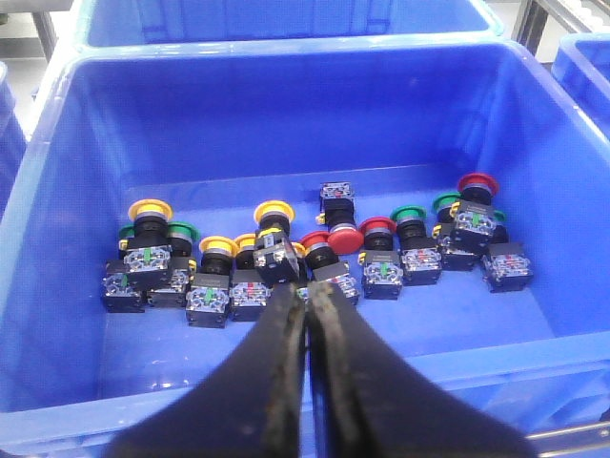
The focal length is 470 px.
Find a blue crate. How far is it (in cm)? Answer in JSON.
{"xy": [109, 23], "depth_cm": 52.8}
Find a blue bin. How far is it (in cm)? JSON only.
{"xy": [219, 134], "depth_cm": 48.9}
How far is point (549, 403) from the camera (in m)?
0.305
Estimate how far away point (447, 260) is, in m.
0.459
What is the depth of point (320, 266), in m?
0.443
